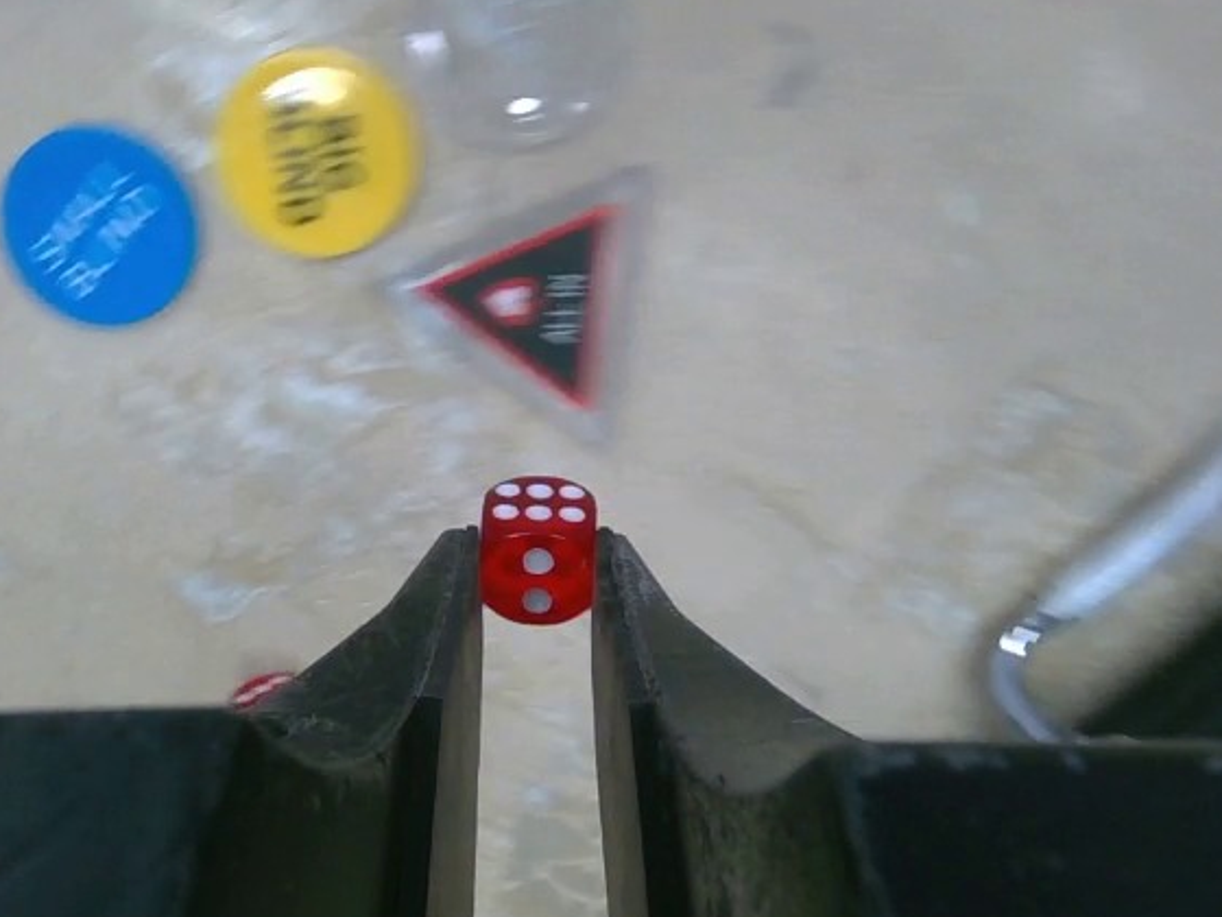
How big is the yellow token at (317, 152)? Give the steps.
Actual size ≈ 5.0 cm
Opposite edges: (317, 49), (317, 256)
Size in pixels = 256 − 49 = 207 px
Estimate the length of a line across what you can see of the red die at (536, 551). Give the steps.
Actual size ≈ 2.2 cm
Opposite edges: (536, 477), (536, 623)
Size in pixels = 623 − 477 = 146 px
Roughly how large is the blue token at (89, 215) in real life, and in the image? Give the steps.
Actual size ≈ 5.0 cm
Opposite edges: (26, 152), (171, 297)
Size in pixels = √((171 − 26)² + (297 − 152)²) = 205 px
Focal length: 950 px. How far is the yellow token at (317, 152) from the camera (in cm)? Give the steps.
Distance = focal length × actual size ÷ size in pixels = 950 × 5.0 ÷ 207 = 22.9 cm
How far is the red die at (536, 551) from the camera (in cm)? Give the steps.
Distance = focal length × actual size ÷ size in pixels = 950 × 2.2 ÷ 146 = 14.3 cm
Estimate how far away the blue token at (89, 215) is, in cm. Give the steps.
Distance = focal length × actual size ÷ size in pixels = 950 × 5.0 ÷ 205 = 23.2 cm
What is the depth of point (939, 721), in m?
0.272
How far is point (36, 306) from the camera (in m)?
0.249
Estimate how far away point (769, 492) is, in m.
0.257
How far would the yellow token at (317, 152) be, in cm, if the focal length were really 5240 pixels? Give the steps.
Distance = focal length × actual size ÷ size in pixels = 5240 × 5.0 ÷ 207 = 126.6 cm
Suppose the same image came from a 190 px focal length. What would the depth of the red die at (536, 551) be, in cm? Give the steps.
Distance = focal length × actual size ÷ size in pixels = 190 × 2.2 ÷ 146 = 2.9 cm
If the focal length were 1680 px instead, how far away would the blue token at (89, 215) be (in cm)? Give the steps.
Distance = focal length × actual size ÷ size in pixels = 1680 × 5.0 ÷ 205 = 41.0 cm
